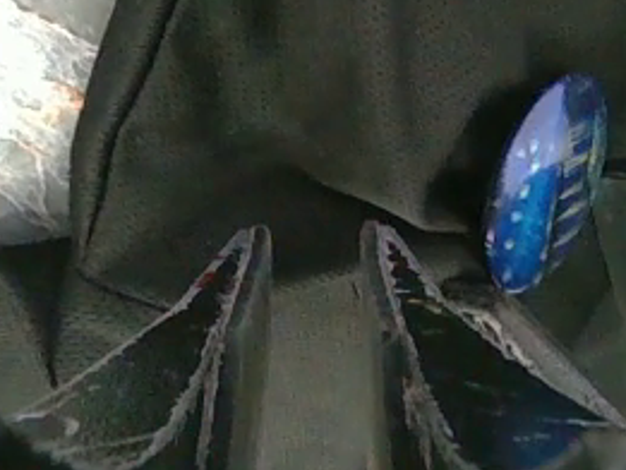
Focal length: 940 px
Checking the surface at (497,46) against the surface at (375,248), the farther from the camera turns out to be the surface at (497,46).
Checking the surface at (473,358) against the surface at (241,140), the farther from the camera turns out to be the surface at (241,140).
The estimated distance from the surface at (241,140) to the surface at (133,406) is 90 millimetres.
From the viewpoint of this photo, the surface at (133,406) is 82 millimetres away.
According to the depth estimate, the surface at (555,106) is 170 millimetres from the camera.
